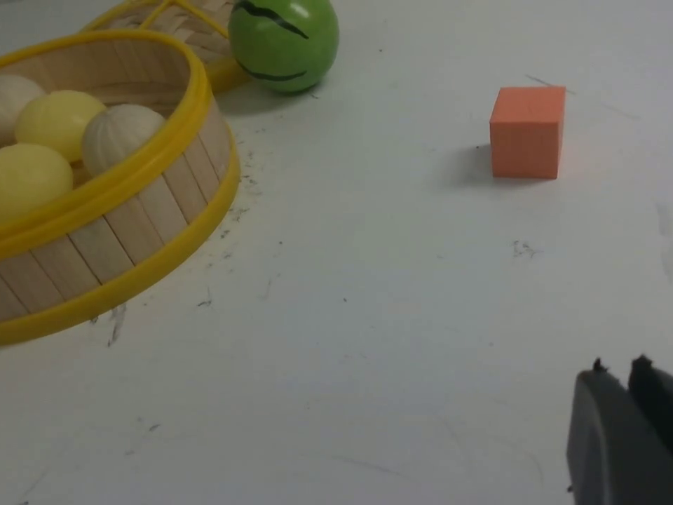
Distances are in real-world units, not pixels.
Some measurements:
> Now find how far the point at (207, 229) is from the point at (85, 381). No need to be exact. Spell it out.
One hundred eight millimetres.
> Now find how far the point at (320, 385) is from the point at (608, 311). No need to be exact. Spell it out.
One hundred thirty-one millimetres.
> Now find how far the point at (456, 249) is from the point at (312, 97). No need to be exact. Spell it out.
Two hundred four millimetres.
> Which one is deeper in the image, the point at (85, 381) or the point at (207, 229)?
The point at (207, 229).
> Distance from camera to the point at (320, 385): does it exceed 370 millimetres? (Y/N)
N.
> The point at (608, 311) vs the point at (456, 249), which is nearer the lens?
The point at (608, 311).
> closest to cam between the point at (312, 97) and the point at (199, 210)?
The point at (199, 210).
